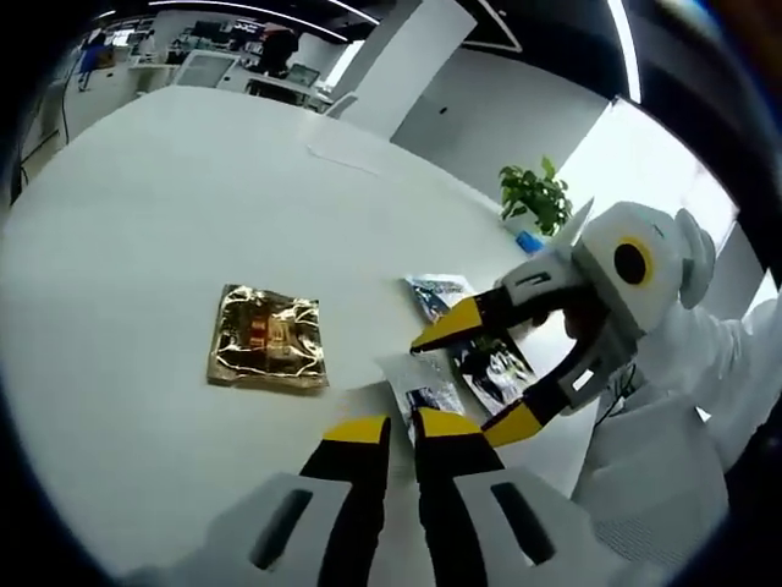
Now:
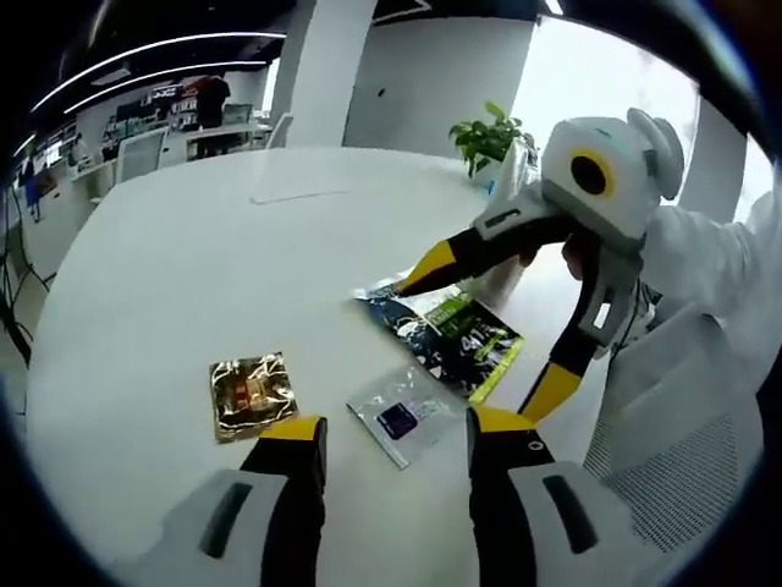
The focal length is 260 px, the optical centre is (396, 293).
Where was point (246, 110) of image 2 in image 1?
[311, 76]
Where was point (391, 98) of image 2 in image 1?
[450, 119]
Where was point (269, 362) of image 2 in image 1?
[301, 307]
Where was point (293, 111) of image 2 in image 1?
[358, 94]
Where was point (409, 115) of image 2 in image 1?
[461, 142]
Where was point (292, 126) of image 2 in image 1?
[350, 107]
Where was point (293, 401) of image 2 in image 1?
[321, 361]
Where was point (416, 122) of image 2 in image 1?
[464, 151]
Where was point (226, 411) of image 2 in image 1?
[231, 345]
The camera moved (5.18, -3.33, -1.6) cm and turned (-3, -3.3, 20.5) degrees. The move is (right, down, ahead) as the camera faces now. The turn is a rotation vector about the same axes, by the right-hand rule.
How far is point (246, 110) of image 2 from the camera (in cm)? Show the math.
Same point in image 1: (311, 76)
Lens distortion: too large to triangulate
Depth by eye ≈ 247.4 cm
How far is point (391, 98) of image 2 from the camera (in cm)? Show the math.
Same point in image 1: (450, 119)
Lens distortion: too large to triangulate
Depth by eye ≈ 260.6 cm
